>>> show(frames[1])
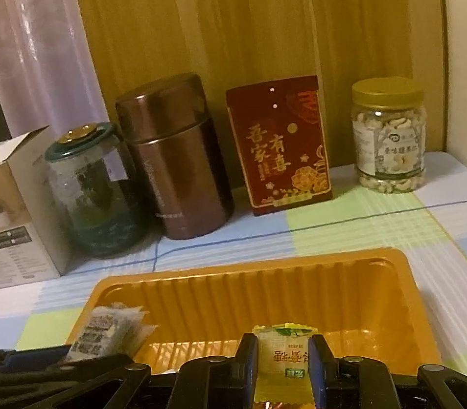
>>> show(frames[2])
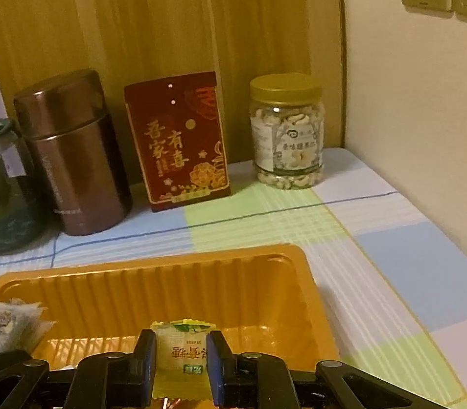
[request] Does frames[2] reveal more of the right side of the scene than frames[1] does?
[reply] Yes
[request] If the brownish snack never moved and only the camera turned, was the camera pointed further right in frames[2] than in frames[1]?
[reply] Yes
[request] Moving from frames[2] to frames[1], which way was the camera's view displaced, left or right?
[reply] Left
